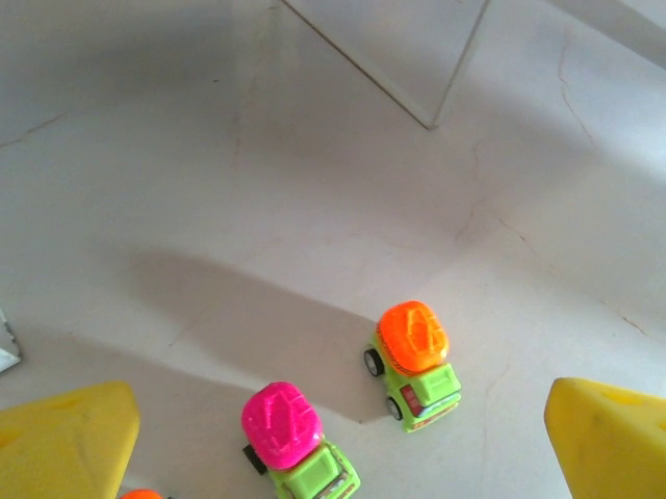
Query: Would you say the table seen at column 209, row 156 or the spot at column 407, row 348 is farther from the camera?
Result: The table seen at column 209, row 156 sits farther back.
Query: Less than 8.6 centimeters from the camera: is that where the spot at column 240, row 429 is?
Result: no
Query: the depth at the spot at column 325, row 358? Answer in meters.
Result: That's 0.198 meters.
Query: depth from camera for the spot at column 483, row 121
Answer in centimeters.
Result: Roughly 30.8 centimeters.
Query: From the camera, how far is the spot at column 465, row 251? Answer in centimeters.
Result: Roughly 24.3 centimeters.
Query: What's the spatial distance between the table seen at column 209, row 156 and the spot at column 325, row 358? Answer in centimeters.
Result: I get 14.3 centimeters.
